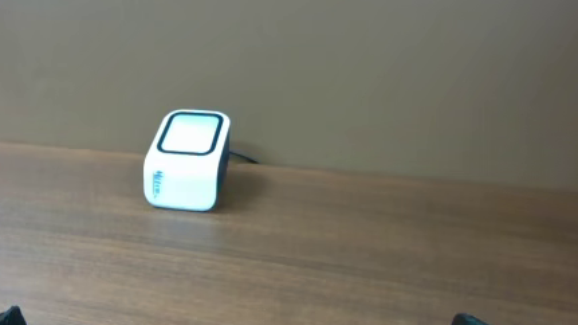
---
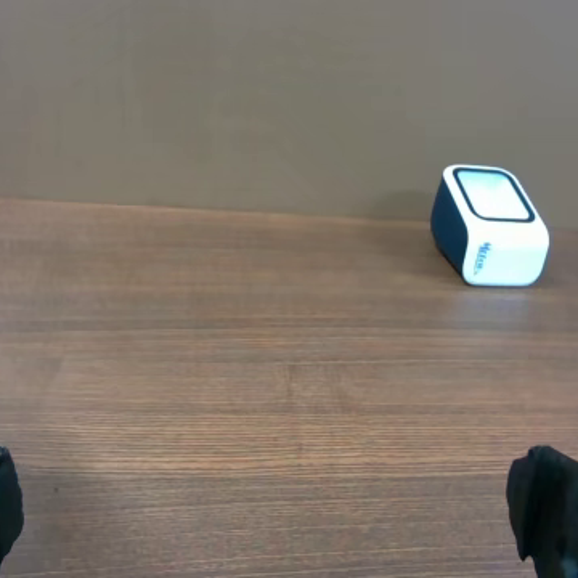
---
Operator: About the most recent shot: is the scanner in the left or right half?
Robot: right
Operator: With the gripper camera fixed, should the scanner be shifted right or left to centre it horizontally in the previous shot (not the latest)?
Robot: right
